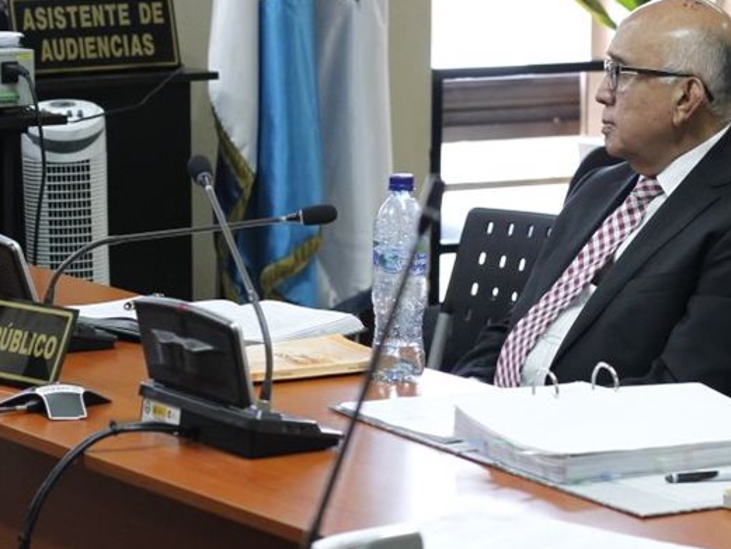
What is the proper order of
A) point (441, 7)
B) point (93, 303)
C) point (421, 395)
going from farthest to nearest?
point (441, 7)
point (93, 303)
point (421, 395)

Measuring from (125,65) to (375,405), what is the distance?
189 centimetres

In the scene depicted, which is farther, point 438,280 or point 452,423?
point 438,280

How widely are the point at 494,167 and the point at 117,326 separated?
299 centimetres

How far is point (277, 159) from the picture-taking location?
15.0 feet

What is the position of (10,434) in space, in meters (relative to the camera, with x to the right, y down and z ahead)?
(-0.43, 0.19, 2.58)

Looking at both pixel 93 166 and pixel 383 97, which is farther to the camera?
pixel 383 97

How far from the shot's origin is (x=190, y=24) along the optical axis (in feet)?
16.2

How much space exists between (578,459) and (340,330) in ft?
2.80

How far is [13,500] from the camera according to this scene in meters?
2.78

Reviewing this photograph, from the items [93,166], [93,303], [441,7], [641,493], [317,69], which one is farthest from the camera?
[441,7]

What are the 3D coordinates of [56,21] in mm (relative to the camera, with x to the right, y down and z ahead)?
(-621, -508, 4248)

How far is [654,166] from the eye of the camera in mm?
3148

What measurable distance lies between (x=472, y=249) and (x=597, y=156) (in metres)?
0.27

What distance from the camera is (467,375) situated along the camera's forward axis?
3.44 m

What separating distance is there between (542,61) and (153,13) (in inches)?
74.0

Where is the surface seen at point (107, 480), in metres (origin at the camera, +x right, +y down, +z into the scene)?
(-0.32, 0.25, 2.61)

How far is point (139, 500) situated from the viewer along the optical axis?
255 centimetres

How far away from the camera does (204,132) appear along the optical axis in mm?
4857

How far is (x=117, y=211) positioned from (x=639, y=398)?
213 centimetres

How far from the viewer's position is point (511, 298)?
3.51 m

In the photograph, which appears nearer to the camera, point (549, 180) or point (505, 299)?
point (505, 299)

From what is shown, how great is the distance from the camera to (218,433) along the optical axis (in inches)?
97.3
